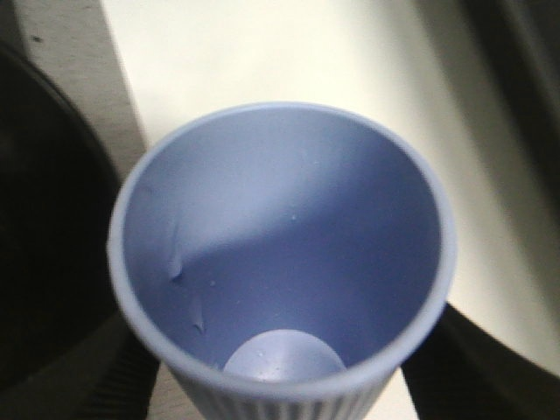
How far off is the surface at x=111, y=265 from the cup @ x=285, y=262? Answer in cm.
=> 9.1
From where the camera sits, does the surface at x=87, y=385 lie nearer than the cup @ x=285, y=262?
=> yes
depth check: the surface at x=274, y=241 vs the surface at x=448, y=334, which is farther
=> surface at x=274, y=241
